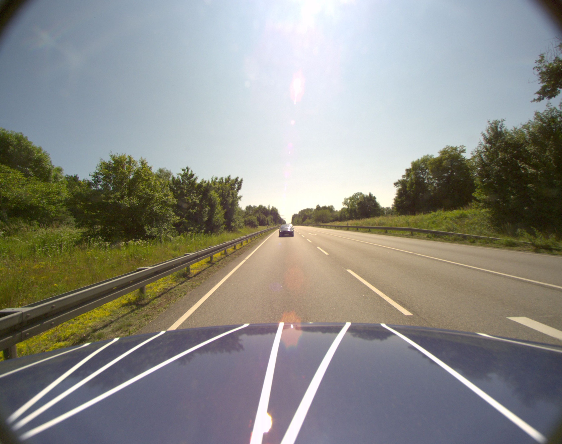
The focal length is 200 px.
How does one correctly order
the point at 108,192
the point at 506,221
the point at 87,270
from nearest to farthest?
the point at 87,270 → the point at 108,192 → the point at 506,221

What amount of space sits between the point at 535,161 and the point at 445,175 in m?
21.5

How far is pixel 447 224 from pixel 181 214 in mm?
21667

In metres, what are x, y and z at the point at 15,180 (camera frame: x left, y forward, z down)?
(15.32, 11.32, -2.49)

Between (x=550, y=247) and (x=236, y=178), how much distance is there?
83.6 feet

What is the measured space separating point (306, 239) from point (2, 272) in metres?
16.5

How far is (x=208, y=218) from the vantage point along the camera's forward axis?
16930 mm

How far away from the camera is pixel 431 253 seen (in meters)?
8.99

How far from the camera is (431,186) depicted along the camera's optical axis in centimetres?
3198

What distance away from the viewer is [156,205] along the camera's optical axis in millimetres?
11854

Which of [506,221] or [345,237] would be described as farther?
[345,237]

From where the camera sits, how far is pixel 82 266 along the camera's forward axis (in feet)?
20.9

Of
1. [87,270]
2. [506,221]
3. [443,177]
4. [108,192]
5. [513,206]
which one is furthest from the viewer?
[443,177]

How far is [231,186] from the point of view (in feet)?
79.8

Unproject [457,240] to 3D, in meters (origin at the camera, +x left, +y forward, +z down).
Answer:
(-10.42, 11.71, 0.98)

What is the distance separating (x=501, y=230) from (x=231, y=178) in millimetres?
24796

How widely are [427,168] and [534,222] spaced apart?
2527cm

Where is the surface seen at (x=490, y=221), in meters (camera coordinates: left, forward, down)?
(-14.52, 13.77, -0.21)

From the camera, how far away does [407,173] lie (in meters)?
38.2

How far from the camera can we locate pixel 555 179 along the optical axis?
10035mm

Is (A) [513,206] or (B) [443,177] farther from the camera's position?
(B) [443,177]

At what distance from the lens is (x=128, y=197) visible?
404 inches
